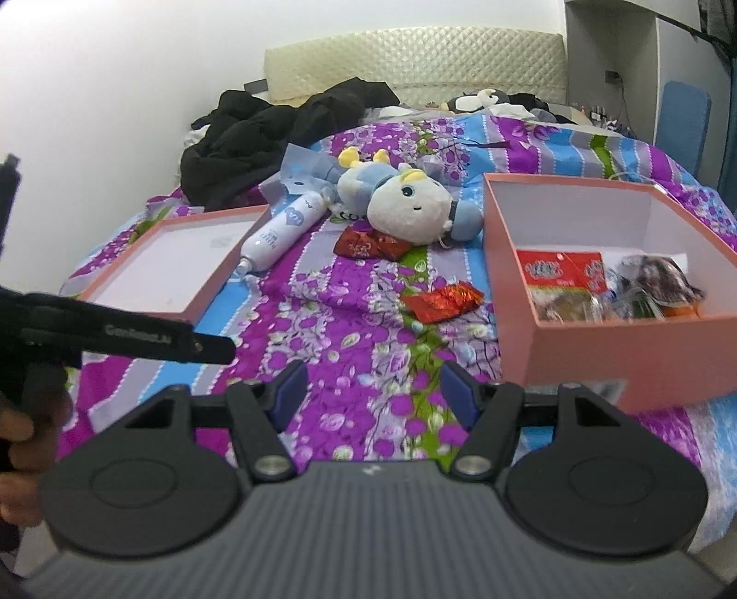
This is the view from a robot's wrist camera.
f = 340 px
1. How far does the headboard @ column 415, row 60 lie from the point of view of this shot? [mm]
about 1652 millimeters
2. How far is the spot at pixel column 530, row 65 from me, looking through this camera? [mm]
about 1546 millimeters
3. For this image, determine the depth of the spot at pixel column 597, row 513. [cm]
about 3.6 centimeters
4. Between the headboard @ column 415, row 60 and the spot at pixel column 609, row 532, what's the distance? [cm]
about 209.9 centimeters
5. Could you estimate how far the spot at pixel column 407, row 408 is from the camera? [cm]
about 28.8 centimeters
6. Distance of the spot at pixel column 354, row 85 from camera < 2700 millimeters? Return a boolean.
true
